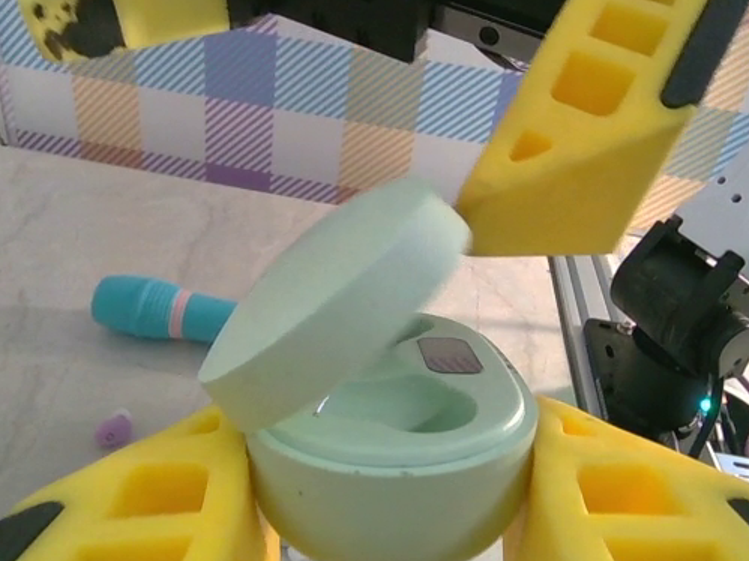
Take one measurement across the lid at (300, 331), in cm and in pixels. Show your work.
Actual span ≈ 3.6 cm
Endpoints: (221, 407), (441, 200)
Span in the image = √((441 − 221)² + (407 − 200)²) = 302 px
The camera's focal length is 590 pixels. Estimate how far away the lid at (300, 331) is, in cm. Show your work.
Distance = focal length × actual span ÷ span in the image = 590 × 3.6 ÷ 302 = 7.0 cm
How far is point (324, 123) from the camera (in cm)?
72.4
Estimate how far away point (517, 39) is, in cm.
16.0
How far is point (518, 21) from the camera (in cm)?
15.8
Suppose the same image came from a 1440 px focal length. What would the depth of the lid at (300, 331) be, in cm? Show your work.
Distance = focal length × actual span ÷ span in the image = 1440 × 3.6 ÷ 302 = 17.2 cm
